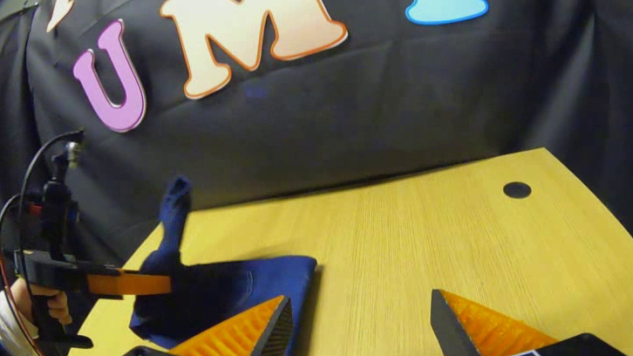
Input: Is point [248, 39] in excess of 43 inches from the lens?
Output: nope
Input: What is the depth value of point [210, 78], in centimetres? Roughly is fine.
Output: Around 55 centimetres.
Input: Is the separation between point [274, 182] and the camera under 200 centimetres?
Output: yep
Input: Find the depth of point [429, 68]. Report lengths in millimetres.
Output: It's about 481 millimetres away.
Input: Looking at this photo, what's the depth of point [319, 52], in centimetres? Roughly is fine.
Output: Its depth is about 50 centimetres.
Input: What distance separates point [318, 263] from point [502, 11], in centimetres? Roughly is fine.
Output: 68 centimetres or so.
